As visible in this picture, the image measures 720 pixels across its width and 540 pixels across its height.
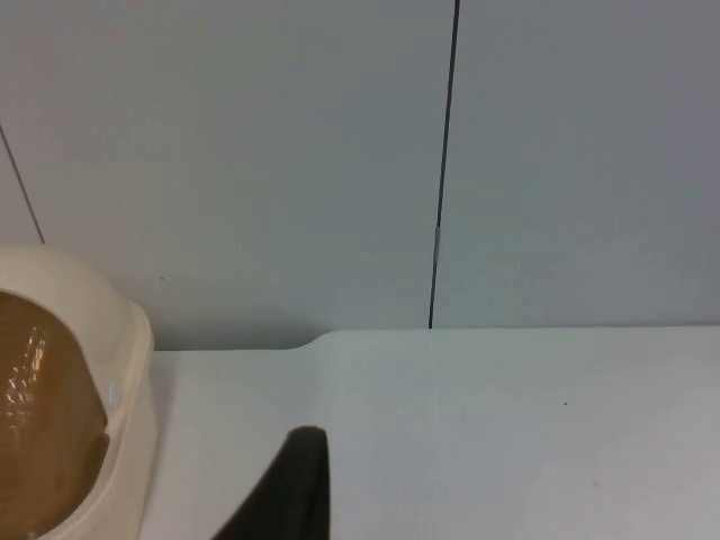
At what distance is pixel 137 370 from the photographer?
0.552 meters

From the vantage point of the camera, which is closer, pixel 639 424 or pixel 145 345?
pixel 145 345

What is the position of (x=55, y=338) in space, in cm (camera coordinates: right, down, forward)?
(-20.8, 3.3, 47.5)

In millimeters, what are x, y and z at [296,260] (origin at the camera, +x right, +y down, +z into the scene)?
(-64, -30, 698)

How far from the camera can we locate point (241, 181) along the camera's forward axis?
2.070ft

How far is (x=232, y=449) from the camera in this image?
651 millimetres

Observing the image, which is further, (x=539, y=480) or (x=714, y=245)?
(x=714, y=245)

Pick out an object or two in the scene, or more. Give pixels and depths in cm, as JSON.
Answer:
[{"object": "wall", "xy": [338, 156], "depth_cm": 61.2}]

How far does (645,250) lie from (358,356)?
31.3 centimetres

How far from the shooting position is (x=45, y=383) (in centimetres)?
48.1

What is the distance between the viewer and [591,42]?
1.772 feet

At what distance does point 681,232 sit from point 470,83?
27.7 cm

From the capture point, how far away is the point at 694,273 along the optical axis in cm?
71.9

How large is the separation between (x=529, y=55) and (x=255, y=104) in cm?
22.5

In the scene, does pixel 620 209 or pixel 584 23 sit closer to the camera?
pixel 584 23

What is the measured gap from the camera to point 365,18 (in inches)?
20.66

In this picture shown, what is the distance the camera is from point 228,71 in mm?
555

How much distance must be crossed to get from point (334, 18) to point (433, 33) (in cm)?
7.7
